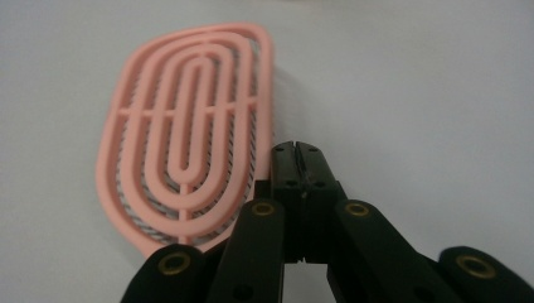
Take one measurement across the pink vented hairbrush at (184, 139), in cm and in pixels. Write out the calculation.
Real size ~ 7.5 cm
Edge pixels: (102, 139), (271, 139)
Size in pixels = 271 - 102 = 169 px
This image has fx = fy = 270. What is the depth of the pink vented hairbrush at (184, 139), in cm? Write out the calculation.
Distance = focal length * real size / size in pixels = 270 * 7.5 / 169 = 12.0 cm
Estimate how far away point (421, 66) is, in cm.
18.1
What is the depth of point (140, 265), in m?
0.124
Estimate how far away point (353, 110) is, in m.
0.164
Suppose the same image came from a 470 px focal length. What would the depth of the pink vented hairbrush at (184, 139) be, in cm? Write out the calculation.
Distance = focal length * real size / size in pixels = 470 * 7.5 / 169 = 20.9 cm
